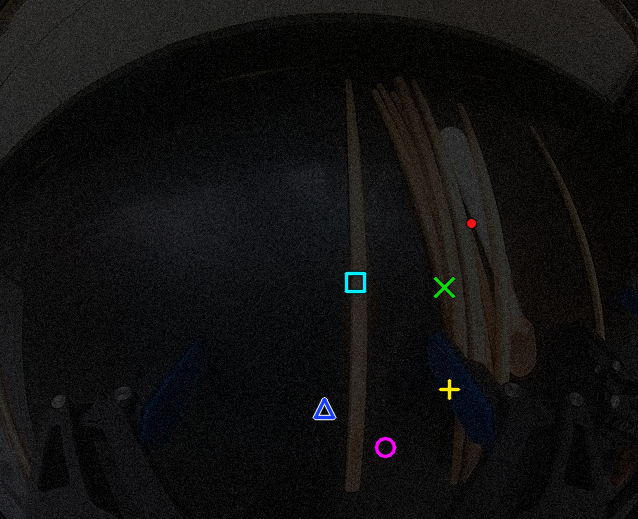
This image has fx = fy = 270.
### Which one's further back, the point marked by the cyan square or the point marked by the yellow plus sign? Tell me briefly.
the point marked by the cyan square

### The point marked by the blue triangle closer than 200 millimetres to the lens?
yes

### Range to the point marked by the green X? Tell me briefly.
Roughly 105 millimetres from the viewpoint.

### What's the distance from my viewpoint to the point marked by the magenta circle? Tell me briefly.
The camera is 90 millimetres from the point marked by the magenta circle.

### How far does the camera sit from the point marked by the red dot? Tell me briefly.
Approximately 116 millimetres.

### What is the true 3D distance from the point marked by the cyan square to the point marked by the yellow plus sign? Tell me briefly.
Just about 57 millimetres.

